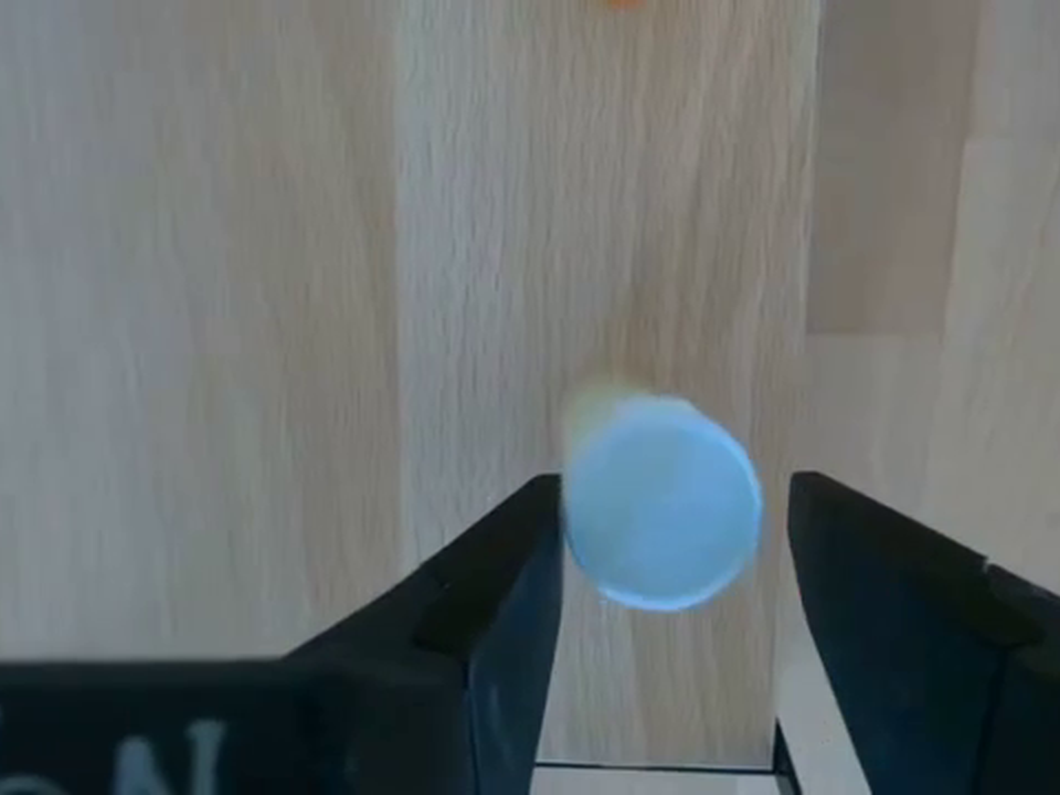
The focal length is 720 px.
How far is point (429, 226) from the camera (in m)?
0.153
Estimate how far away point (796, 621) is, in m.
0.208
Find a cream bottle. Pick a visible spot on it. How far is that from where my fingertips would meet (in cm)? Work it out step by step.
Where the fingertips would meet: pixel (671, 514), depth ≈ 10.9 cm
Cream bottle: pixel (661, 502), depth ≈ 9.5 cm
Ahead = object depth - fingertip depth = 9.5 - 10.9 = -1.4 cm
Right of the fingertips ≈ -0.3 cm
Down from the fingertips ≈ -0.4 cm
Straight-line distance = √(ahead² + right² + down²) = √((-1.4)² + (-0.3)² + (-0.4)²) = 1.5 cm
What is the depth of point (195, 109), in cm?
15.1
